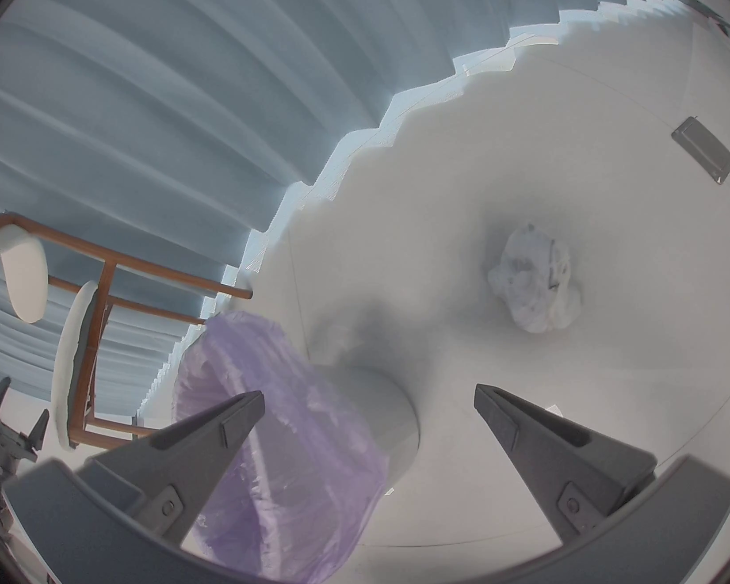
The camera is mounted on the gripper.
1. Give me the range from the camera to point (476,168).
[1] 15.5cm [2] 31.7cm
[2]
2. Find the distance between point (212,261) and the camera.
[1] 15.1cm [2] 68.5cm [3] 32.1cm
[2]
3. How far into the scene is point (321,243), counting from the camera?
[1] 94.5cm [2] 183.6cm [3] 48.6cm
[3]
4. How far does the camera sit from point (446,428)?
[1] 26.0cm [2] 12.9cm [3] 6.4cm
[1]
